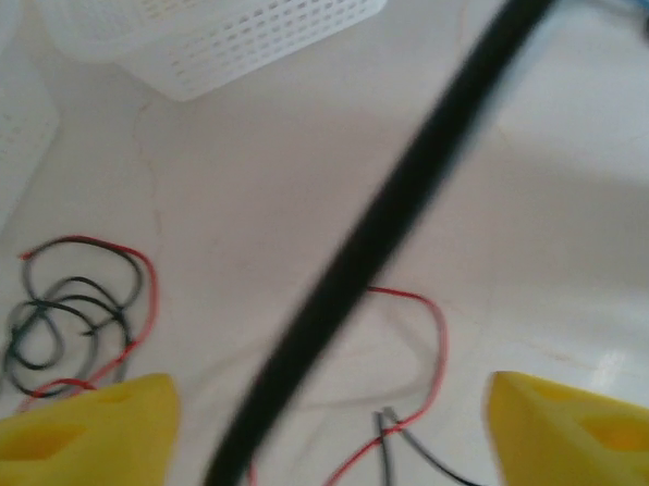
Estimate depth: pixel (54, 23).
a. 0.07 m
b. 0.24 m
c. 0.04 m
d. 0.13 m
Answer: b. 0.24 m
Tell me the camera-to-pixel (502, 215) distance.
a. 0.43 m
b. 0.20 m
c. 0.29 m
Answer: c. 0.29 m
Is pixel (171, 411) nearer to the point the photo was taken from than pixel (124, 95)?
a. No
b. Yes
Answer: b. Yes
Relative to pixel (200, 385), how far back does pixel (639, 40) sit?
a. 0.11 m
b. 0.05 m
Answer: b. 0.05 m
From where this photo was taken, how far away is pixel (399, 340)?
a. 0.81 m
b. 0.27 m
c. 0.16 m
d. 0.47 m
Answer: b. 0.27 m
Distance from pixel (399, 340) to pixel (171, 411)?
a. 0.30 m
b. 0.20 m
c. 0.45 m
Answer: b. 0.20 m
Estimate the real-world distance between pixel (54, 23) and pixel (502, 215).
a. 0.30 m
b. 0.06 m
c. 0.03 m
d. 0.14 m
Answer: a. 0.30 m
